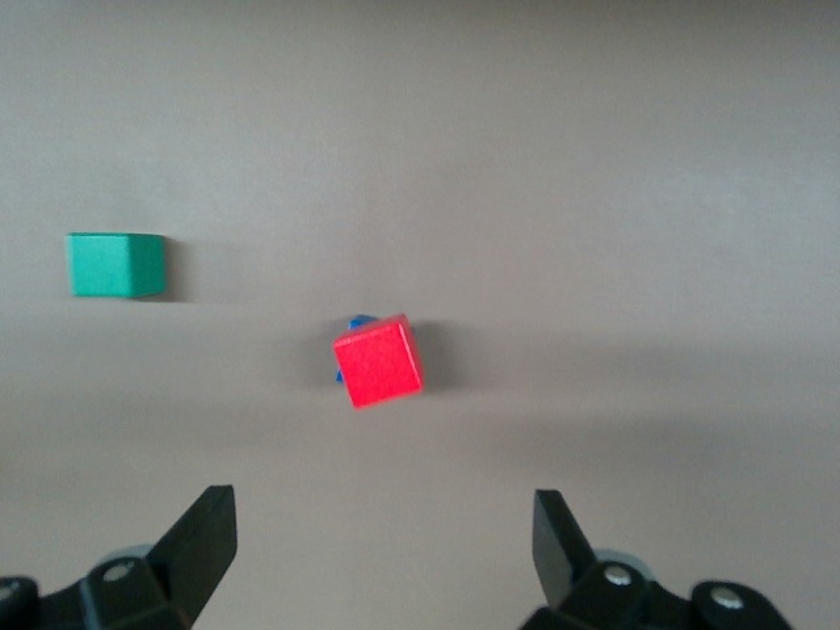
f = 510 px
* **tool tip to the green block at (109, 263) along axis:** 23.7 centimeters
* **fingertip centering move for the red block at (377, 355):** 1.9 centimeters to the left, 1.3 centimeters up
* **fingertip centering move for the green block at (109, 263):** 22.9 centimeters to the left, 7.5 centimeters up
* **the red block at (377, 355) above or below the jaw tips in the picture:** above
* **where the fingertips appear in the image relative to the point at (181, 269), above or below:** below
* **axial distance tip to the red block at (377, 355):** 18.5 centimeters
